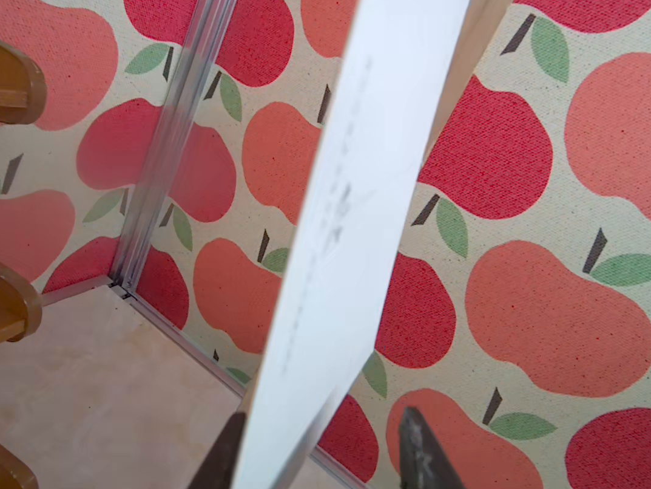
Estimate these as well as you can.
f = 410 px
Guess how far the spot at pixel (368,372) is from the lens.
Depth: 55.0 centimeters.
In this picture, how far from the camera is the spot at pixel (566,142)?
That's 42.0 centimeters.
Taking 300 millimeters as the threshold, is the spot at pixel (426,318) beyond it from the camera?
yes
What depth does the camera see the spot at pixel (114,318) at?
Estimated at 54.1 centimeters.
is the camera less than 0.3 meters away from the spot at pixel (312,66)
no
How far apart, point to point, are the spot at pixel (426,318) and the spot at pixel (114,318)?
That's roughly 39.9 centimeters.
